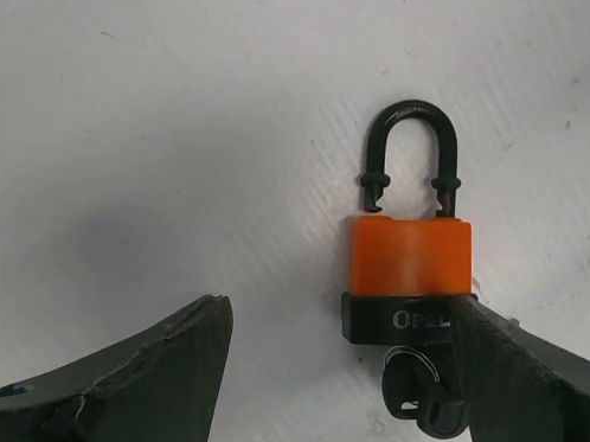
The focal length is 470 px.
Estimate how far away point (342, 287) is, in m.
0.171
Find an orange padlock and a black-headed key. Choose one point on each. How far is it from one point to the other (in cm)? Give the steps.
Orange padlock: at (410, 260), depth: about 15.3 cm
Black-headed key: at (423, 401), depth: about 15.7 cm
Difference across the image: about 4.8 cm
Depth difference = 15.7 - 15.3 = 0.4 cm
Straight-line distance = sqrt(difference across the image^2 + depth difference^2) = sqrt(4.8^2 + 0.4^2) = 4.8 cm
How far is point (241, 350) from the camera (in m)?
0.168
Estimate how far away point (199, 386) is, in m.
0.119
